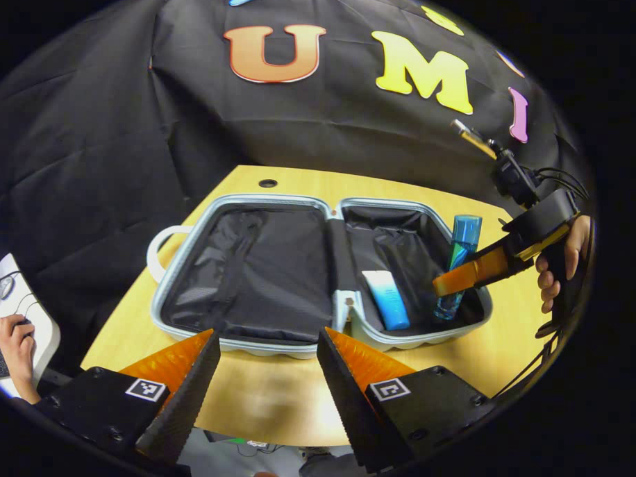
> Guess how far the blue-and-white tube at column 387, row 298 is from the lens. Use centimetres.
The estimated depth of the blue-and-white tube at column 387, row 298 from the camera is 29.8cm.
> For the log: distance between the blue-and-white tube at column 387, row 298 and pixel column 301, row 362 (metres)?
The vector from the blue-and-white tube at column 387, row 298 to pixel column 301, row 362 has a length of 0.153m.
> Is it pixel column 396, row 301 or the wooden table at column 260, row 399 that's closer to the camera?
Between pixel column 396, row 301 and the wooden table at column 260, row 399, the one closer to the camera is the wooden table at column 260, row 399.
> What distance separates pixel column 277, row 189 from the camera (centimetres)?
Pixel column 277, row 189 is at a depth of 57.5cm.
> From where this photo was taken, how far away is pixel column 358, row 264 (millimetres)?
The range from the camera to pixel column 358, row 264 is 367mm.
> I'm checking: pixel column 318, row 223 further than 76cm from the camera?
No
